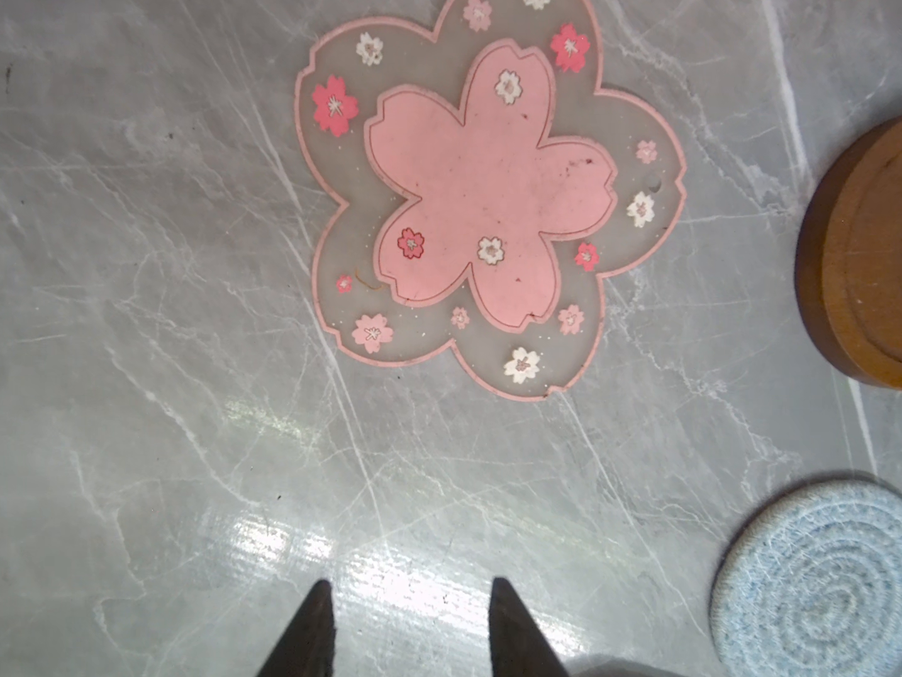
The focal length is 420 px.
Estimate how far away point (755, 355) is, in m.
0.183
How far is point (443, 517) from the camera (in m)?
0.185
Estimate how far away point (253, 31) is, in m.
0.155
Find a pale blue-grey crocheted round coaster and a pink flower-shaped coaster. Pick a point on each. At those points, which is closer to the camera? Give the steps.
Pale blue-grey crocheted round coaster: pixel (823, 581), depth ≈ 19.4 cm
Pink flower-shaped coaster: pixel (500, 174), depth ≈ 16.5 cm
Comparison: 16.5 < 19.4
Closer: pink flower-shaped coaster
